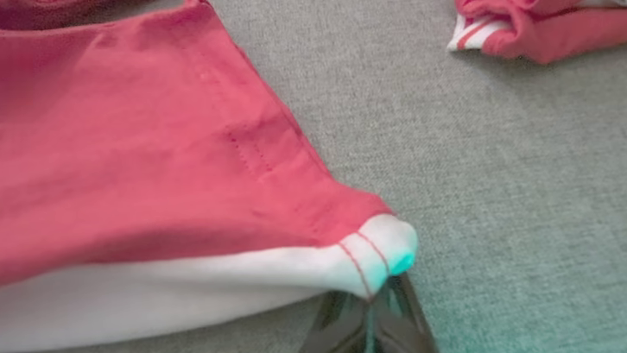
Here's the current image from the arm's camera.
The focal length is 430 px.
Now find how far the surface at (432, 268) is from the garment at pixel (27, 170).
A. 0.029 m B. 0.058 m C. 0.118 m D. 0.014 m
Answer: C
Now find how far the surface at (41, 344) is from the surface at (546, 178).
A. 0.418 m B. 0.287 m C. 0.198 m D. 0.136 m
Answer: D
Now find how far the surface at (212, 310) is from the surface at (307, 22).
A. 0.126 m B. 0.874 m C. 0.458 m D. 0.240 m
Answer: A
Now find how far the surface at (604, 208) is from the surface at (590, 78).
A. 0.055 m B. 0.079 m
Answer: A
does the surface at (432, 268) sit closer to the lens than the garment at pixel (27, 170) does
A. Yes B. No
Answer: A
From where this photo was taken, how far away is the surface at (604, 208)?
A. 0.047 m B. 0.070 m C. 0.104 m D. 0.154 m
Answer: C
